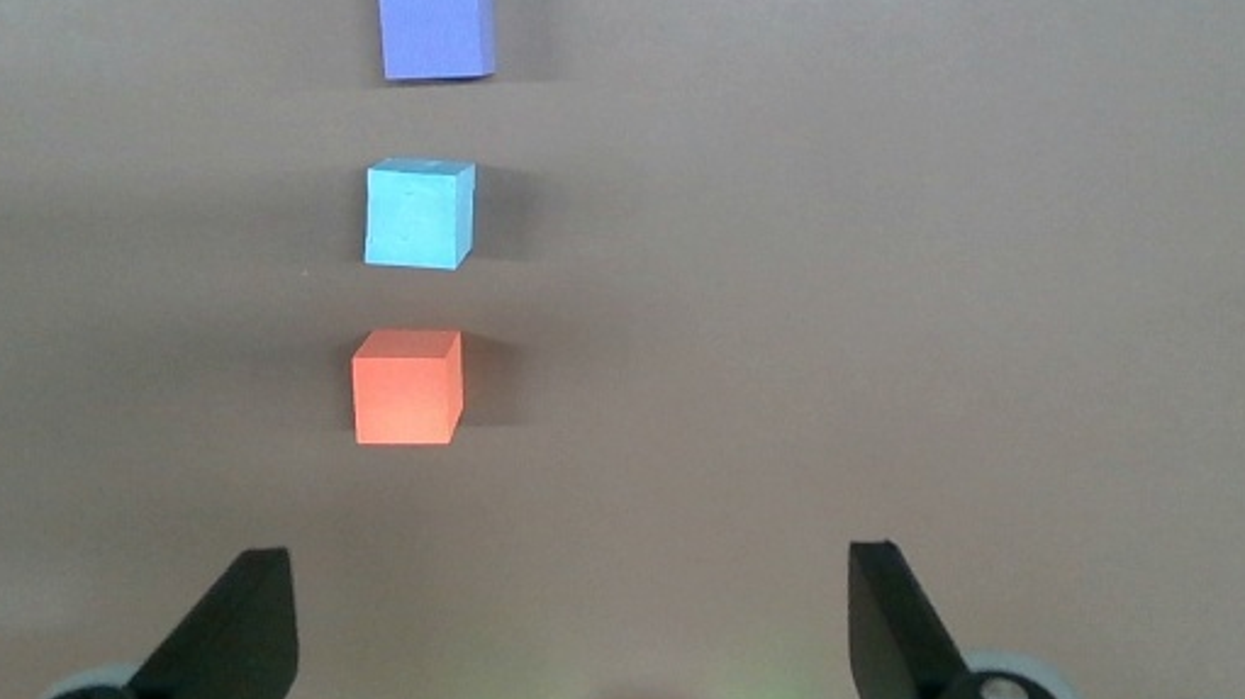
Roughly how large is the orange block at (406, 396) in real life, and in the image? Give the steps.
Physical size ≈ 7.7 cm
Endpoints: (406, 330), (406, 442)
Size in the image = 442 - 330 = 112 px
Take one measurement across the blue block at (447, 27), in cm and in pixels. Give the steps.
Physical size ≈ 6.6 cm
Endpoints: (382, 30), (491, 26)
Size in the image = √((491 - 382)² + (30 - 26)²) = 109 px
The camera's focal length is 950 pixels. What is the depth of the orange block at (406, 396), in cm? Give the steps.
Depth = focal length × physical size / size in the image = 950 × 7.7 / 112 = 65.3 cm
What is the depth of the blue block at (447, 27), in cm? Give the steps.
Depth = focal length × physical size / size in the image = 950 × 6.6 / 109 = 57.5 cm
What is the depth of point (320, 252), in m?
0.661
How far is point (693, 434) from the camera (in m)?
0.688
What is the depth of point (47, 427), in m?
0.688
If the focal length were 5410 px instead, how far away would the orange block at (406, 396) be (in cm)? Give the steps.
Depth = focal length × physical size / size in the image = 5410 × 7.7 / 112 = 371.9 cm
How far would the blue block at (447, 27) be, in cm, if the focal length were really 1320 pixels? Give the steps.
Depth = focal length × physical size / size in the image = 1320 × 6.6 / 109 = 79.9 cm
